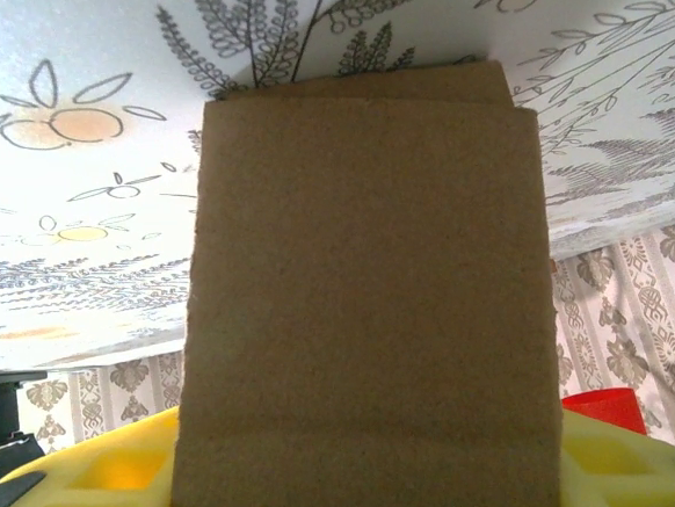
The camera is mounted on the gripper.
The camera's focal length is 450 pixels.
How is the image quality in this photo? Slightly soft and grainy, with bright patches on the white surface
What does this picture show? A piece of plain brown cardboard fills the middle of the view, between yellow parts at the bottom edge and in front of a white surface printed with plants and fruit.
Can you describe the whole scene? Plain brown cardboard takes up the centre, with another brown edge showing just behind its top. Behind it is a white surface with line-drawn leaves, branches and orange-tinted fruit, and beyond that a pale patterned material with brownish floral motifs. Yellow parts show at the lower left and right, with something red at the right and something dark at the left.
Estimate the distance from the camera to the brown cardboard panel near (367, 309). 0.064 meters
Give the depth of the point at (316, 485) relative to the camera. 0.062 meters
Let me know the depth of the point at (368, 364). 0.063 meters
